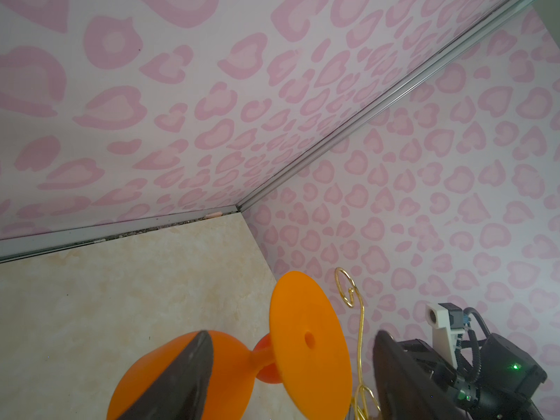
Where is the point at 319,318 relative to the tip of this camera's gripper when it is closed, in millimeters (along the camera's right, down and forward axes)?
(22, 14, 56)

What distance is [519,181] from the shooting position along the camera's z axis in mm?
588

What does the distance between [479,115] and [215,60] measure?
0.695 meters

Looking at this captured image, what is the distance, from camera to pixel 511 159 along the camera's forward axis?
588 millimetres

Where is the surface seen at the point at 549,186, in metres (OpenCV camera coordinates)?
(0.688, -0.057, 0.567)

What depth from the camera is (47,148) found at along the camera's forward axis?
0.249 m

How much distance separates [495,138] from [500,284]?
0.373 metres

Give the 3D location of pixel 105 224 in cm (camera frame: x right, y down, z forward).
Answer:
(-31.4, 2.5, 44.1)

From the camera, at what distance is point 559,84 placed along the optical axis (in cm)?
54.0

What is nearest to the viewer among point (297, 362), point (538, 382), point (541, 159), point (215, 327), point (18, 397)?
point (297, 362)

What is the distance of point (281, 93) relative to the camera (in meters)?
0.396

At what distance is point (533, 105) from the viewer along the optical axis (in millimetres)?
561

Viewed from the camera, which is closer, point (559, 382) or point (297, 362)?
point (297, 362)

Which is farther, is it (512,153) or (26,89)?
(512,153)

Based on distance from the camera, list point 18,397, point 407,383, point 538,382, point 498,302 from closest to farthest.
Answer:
point 407,383 < point 18,397 < point 538,382 < point 498,302

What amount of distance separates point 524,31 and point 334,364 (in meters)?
0.857

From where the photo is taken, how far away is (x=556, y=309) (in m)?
0.583

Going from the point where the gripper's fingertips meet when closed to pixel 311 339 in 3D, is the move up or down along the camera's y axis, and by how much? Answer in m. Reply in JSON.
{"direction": "down", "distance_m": 0.020}

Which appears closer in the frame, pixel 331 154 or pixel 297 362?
pixel 297 362

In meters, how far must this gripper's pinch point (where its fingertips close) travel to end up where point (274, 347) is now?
0.019

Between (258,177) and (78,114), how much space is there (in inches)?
19.81

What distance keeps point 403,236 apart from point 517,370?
0.391 metres

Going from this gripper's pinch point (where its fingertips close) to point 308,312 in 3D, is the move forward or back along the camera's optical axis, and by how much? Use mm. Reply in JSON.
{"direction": "forward", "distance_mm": 50}

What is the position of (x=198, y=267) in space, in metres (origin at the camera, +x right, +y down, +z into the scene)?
(-0.186, 0.123, 0.549)

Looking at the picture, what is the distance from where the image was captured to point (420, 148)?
2.162ft

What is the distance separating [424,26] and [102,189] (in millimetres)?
641

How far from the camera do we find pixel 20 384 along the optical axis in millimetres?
270
